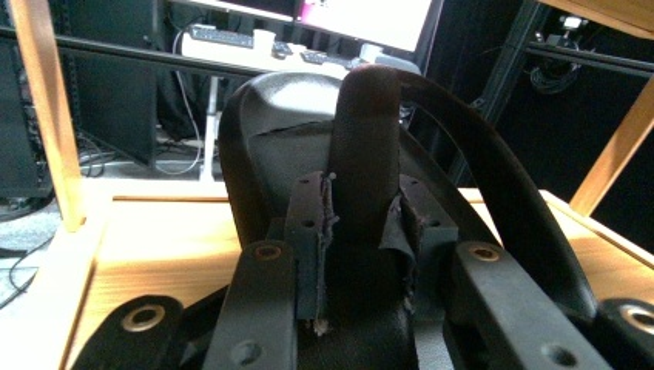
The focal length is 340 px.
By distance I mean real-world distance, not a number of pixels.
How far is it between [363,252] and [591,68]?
4.430 feet

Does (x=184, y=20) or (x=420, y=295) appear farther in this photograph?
(x=184, y=20)

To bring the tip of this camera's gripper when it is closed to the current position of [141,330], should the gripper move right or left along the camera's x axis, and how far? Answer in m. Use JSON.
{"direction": "left", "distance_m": 0.040}

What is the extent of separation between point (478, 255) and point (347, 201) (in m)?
0.041

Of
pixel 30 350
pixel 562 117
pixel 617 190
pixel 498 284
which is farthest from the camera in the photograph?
pixel 562 117

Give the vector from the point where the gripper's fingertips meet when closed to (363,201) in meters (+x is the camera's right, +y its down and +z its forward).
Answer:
(0.001, -0.003, -0.012)

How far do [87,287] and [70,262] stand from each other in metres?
0.017

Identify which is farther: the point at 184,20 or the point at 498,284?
the point at 184,20

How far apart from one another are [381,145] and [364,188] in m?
0.023

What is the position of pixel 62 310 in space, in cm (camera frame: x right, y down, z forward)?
(-10.8, 5.1, 13.6)

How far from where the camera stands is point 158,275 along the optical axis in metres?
0.167

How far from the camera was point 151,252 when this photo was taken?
179 millimetres

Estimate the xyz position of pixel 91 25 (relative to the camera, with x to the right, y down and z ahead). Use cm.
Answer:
(-97.8, -66.4, 137.9)

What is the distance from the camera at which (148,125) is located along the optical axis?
1.466 m

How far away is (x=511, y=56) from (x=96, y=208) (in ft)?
4.638

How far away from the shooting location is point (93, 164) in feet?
5.437

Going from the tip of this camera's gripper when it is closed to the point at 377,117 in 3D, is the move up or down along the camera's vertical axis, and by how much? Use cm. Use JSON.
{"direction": "up", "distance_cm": 3.4}

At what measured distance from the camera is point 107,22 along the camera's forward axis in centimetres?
133.6

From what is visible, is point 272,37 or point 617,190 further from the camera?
point 272,37

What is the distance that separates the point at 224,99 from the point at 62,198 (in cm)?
194.9

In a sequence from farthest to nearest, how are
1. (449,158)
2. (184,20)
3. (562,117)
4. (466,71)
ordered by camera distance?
(184,20) > (449,158) > (466,71) > (562,117)

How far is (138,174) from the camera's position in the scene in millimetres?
1665

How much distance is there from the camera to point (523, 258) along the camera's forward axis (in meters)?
0.100

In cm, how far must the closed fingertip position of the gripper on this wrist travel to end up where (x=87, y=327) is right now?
12.1

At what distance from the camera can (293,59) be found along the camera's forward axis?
4.495 feet

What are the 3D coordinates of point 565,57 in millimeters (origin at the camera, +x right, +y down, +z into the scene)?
(787, -421, 1097)

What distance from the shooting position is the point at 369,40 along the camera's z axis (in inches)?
60.87
